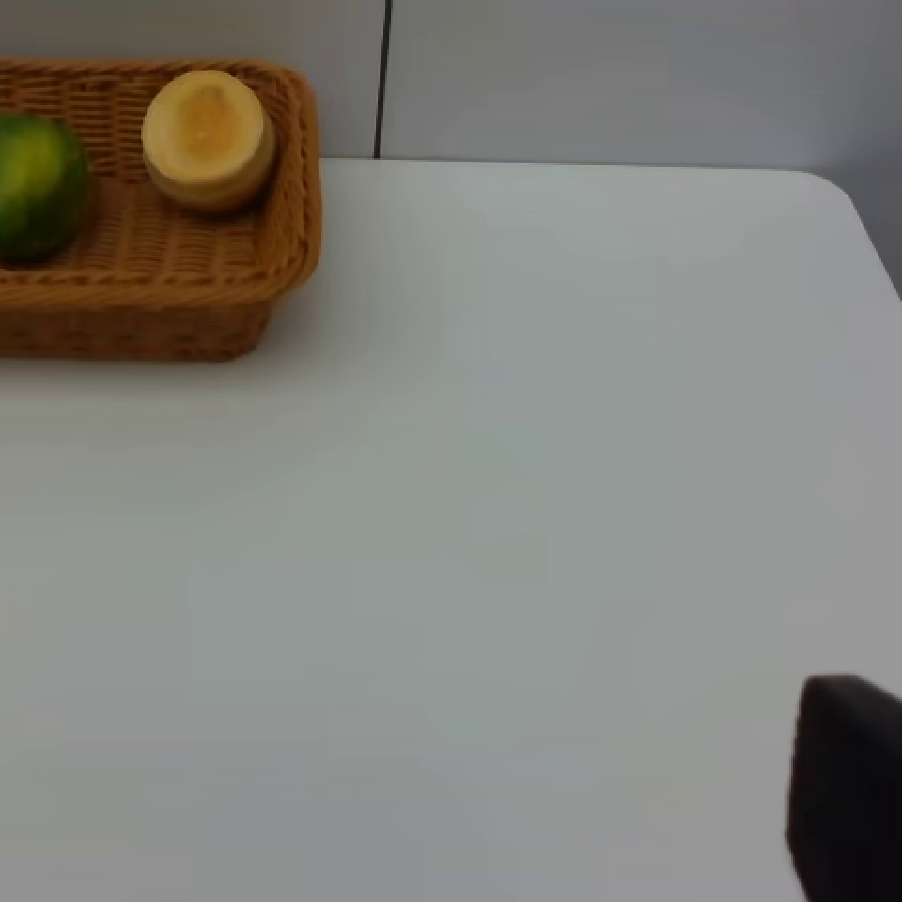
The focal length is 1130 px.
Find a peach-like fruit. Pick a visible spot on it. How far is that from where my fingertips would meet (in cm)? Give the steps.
Where the fingertips would meet: pixel (346, 749), depth ≈ 12.0 cm
Peach-like fruit: pixel (207, 138), depth ≈ 56.4 cm
Ahead = object depth - fingertip depth = 56.4 - 12.0 = 44.4 cm
Right of the fingertips ≈ -5.2 cm
Down from the fingertips ≈ -19.0 cm
Total distance = √(ahead² + right² + down²) = √(44.4² + (-5.2)² + (-19.0)²) = 48.6 cm
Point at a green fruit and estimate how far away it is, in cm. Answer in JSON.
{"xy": [19, 183], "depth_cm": 53.6}
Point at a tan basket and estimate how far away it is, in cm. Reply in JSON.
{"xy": [8, 311], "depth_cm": 48.9}
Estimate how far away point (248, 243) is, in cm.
59.0
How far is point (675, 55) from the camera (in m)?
0.60
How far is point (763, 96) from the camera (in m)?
0.61
